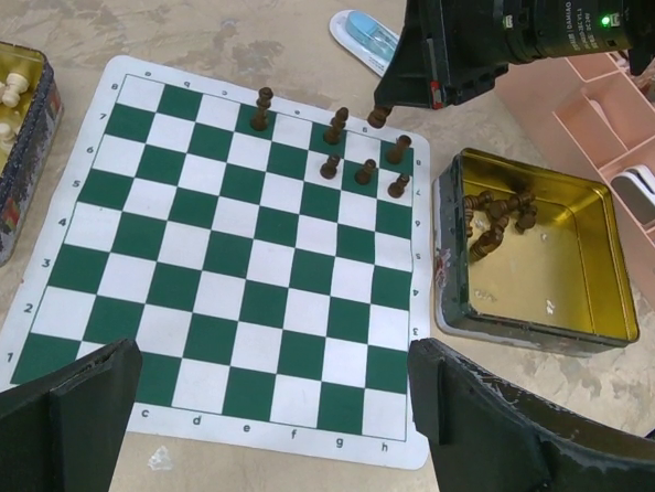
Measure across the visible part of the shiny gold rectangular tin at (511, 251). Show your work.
True span ~ 18.5 cm
Endpoints: (436, 251), (622, 251)
Span in the image = 622 - 436 = 186 px
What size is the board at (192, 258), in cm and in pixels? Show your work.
True span ~ 33.4 cm
Endpoints: (44, 224), (429, 313)
Span in the image = sqrt((429 - 44)**2 + (313 - 224)**2) = 395 px
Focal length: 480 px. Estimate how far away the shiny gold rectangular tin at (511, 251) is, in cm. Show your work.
Depth = focal length * true span / span in the image = 480 * 18.5 / 186 = 47.7 cm
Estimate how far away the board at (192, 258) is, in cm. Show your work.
Depth = focal length * true span / span in the image = 480 * 33.4 / 395 = 40.6 cm
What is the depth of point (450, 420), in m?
0.115
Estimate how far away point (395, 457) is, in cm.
37.3
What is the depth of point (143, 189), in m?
0.407
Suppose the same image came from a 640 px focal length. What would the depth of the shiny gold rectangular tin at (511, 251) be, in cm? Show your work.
Depth = focal length * true span / span in the image = 640 * 18.5 / 186 = 63.7 cm
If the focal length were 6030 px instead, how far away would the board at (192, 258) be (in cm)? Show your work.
Depth = focal length * true span / span in the image = 6030 * 33.4 / 395 = 509.9 cm
